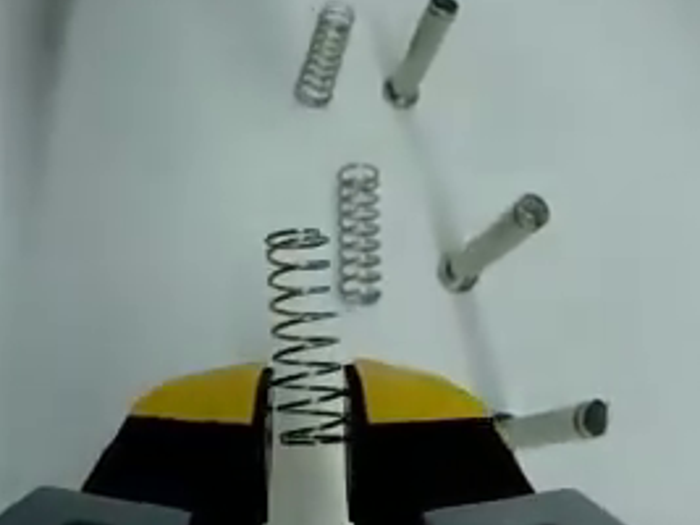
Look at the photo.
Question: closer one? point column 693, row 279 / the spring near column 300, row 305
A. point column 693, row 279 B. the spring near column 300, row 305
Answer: B

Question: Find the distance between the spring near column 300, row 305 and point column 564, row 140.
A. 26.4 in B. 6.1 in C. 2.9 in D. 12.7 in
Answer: B

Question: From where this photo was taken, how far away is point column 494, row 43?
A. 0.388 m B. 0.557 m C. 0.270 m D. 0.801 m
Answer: C

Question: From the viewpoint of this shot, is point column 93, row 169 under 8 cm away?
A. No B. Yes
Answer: A

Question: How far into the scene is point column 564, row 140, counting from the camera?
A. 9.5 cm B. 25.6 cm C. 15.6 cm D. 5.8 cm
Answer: B

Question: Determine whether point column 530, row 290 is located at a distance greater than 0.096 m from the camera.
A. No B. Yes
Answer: B

